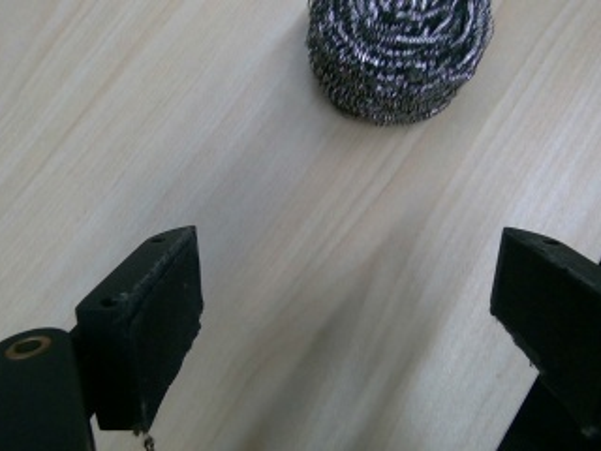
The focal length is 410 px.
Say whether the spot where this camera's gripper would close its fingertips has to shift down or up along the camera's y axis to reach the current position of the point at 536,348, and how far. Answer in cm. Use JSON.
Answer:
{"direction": "down", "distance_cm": 1.8}

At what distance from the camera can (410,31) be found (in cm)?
11.6

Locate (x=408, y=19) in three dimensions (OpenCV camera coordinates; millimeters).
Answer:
(31, -59, 116)

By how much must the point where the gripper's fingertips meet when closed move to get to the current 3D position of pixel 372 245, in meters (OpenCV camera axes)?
(0.013, 0.000, 0.033)

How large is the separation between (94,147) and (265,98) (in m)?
0.07

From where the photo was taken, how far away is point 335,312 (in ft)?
0.47

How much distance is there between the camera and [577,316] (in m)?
0.07

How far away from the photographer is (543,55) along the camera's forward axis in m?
0.16

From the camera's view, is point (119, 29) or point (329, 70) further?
point (119, 29)

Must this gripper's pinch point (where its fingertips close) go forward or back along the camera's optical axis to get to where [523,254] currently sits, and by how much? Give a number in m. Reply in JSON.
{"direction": "back", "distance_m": 0.028}

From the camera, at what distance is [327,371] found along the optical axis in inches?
5.50

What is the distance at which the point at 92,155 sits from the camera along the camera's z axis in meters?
0.15

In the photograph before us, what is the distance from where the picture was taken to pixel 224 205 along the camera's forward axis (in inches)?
5.93

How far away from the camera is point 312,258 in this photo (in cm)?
14.6

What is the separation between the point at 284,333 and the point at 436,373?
54mm

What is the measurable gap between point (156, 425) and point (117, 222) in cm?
7.2

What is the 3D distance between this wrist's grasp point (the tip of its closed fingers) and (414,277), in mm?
43

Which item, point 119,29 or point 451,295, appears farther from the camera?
point 119,29

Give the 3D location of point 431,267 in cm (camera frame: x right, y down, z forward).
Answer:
(4.7, 1.5, 14.4)

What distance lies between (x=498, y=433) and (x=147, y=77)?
0.595 ft

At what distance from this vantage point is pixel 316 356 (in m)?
0.14

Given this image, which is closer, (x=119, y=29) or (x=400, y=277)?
(x=400, y=277)

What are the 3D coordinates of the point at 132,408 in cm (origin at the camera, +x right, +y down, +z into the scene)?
(-2.8, 3.1, 6.9)

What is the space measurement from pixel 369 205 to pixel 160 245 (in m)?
0.08

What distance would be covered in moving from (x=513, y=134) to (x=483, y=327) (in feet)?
0.24
